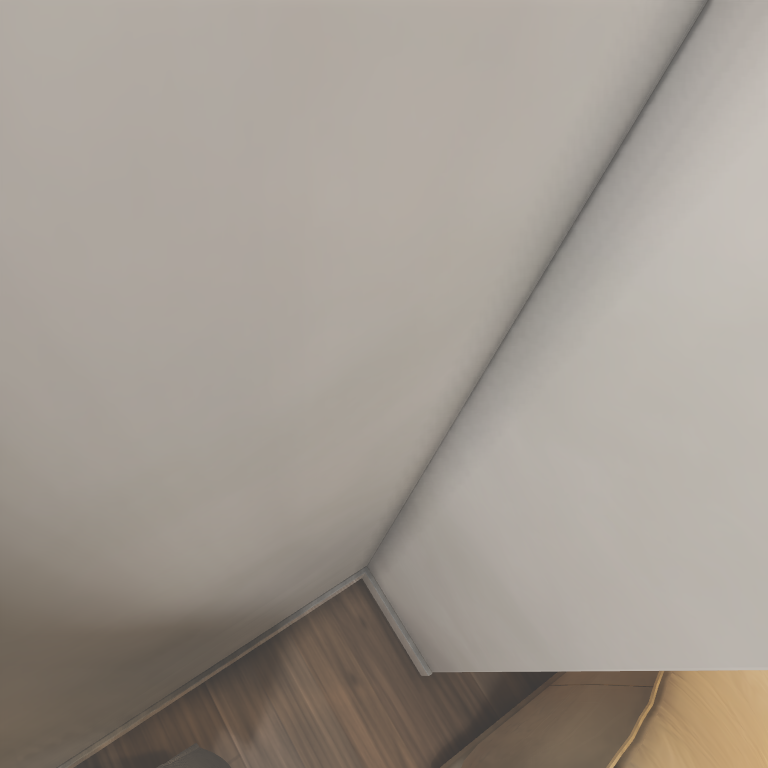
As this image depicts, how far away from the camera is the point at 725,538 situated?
32.5 cm

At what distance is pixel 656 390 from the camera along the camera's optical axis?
31.7cm

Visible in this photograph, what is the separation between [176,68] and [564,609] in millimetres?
533

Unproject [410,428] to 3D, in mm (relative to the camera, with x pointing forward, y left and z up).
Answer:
(486, -21, -35)

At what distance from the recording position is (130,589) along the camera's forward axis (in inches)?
16.08

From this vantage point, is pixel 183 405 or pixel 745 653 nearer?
pixel 183 405

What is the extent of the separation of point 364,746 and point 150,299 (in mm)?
1301

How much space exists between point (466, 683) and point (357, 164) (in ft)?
4.398

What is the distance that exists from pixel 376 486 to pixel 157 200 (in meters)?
0.489

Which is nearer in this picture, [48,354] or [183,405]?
[48,354]

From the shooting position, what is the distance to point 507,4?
15.7 cm

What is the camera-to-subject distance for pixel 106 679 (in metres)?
0.641

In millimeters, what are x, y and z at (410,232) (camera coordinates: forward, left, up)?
(226, -10, 55)

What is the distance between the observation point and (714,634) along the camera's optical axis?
1.221 feet

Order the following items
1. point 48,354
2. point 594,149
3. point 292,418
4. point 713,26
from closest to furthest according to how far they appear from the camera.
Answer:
point 48,354, point 713,26, point 594,149, point 292,418

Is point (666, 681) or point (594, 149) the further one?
point (666, 681)

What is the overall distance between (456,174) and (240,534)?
33.1cm

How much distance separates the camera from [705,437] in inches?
11.94

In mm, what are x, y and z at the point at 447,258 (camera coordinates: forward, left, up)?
(263, -27, 53)

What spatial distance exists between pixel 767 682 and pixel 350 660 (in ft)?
2.489

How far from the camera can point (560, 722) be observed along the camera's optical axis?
0.963 meters

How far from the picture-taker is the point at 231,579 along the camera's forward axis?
0.579 metres

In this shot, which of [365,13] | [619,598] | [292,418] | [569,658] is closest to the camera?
[365,13]
